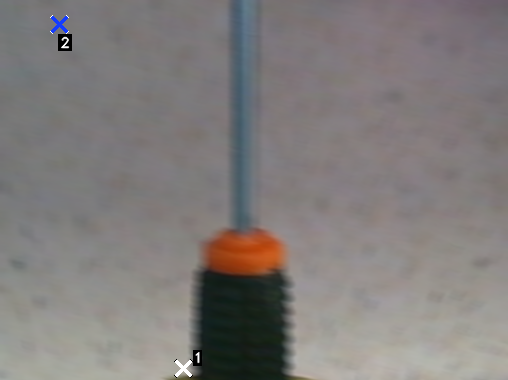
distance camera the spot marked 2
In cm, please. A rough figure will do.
That's 22 centimetres.

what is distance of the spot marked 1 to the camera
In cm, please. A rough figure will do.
23 centimetres from the camera.

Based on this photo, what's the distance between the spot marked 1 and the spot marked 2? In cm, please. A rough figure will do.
Estimated: 14 centimetres.

